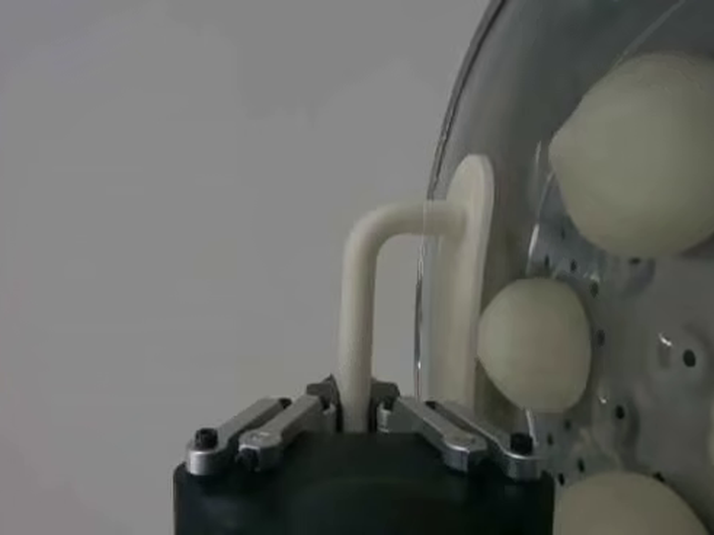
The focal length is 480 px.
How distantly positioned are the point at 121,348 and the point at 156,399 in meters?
0.07

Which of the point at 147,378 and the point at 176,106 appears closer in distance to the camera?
the point at 176,106

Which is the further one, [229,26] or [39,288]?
[39,288]

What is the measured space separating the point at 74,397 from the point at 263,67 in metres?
0.42

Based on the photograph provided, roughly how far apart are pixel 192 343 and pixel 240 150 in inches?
8.85

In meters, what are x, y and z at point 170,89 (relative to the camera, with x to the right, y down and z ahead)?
(-0.190, -0.181, 0.477)

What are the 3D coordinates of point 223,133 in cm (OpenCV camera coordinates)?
(-13.9, -13.8, 48.7)

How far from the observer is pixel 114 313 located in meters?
0.52

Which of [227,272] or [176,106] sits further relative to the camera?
[227,272]

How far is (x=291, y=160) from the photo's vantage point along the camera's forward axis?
0.49 metres

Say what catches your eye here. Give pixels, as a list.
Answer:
- lid handle [367, 292]

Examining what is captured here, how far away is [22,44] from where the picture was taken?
0.47 m

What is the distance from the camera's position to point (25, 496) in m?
0.54

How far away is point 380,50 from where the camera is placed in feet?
1.58

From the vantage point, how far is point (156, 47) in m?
0.47

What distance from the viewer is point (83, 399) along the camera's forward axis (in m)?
0.54

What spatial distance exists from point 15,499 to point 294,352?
0.38 m

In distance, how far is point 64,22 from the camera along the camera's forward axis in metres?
0.47
